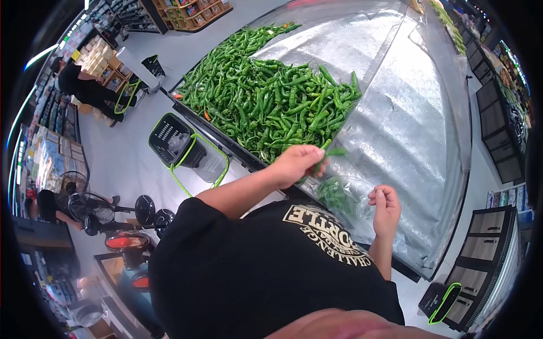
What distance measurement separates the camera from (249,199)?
351 millimetres

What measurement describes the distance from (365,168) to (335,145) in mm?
131

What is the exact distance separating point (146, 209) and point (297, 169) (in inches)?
76.10

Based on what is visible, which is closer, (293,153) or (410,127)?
(293,153)

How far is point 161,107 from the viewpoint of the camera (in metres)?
1.802

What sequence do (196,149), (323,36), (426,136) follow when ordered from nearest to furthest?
1. (426,136)
2. (323,36)
3. (196,149)

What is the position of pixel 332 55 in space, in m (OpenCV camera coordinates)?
(0.200, -0.378, 0.472)

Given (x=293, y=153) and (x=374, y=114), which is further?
(x=374, y=114)

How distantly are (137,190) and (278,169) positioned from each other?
6.847ft

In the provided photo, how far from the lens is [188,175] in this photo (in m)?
1.549

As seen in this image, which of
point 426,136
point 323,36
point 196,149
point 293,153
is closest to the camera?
point 293,153

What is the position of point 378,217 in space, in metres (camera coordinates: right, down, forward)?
(0.229, 0.110, 0.318)

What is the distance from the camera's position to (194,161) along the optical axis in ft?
4.887

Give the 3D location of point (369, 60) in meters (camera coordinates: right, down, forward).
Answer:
(0.320, -0.356, 0.431)

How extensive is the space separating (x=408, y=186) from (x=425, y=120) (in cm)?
23.7

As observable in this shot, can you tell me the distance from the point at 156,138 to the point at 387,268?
1.800 metres

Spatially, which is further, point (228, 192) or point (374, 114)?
point (374, 114)

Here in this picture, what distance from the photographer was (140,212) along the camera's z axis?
152.1 cm

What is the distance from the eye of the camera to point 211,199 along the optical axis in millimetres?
364

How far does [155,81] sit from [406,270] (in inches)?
59.20

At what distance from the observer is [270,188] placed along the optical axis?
0.364 meters

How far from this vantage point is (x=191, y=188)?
156.4 cm

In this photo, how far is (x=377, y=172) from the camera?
1.660ft
